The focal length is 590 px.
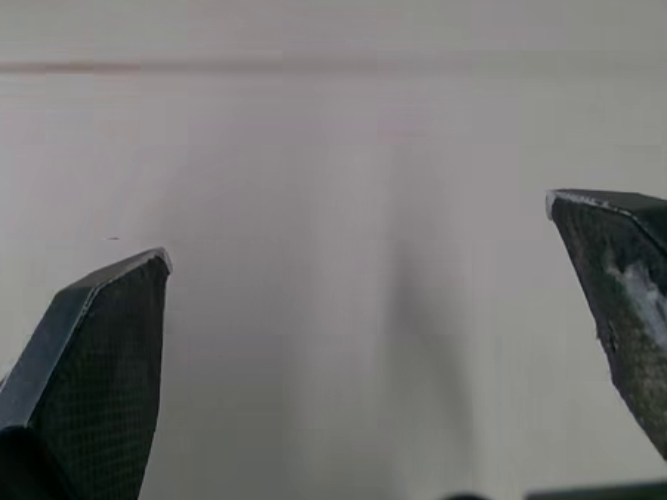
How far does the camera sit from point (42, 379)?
6.1 cm

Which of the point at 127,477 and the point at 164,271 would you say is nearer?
the point at 127,477

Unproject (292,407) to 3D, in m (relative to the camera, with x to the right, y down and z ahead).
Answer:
(-0.011, 0.040, 0.149)

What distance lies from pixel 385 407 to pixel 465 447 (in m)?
0.02

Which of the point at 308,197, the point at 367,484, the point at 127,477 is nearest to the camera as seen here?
the point at 127,477

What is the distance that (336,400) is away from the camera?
152 millimetres

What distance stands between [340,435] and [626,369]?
7.9cm

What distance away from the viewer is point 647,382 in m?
0.08

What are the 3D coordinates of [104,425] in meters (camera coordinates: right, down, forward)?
(-0.028, 0.022, 0.071)

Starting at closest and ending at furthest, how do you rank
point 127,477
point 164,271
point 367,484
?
point 127,477
point 164,271
point 367,484

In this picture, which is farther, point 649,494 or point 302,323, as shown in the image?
point 302,323

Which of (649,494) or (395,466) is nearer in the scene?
(649,494)

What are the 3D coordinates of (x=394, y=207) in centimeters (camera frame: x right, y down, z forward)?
(1.9, -1.4, 19.2)

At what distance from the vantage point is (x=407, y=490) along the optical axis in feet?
0.46

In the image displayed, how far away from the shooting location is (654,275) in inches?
2.96

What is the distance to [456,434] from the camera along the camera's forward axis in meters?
0.15

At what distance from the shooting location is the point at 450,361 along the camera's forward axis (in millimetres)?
161

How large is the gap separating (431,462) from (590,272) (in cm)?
7.3

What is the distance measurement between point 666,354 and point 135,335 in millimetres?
69

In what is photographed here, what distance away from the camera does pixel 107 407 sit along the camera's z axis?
72mm

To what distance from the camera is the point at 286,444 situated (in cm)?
14.3

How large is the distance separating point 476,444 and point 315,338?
48mm
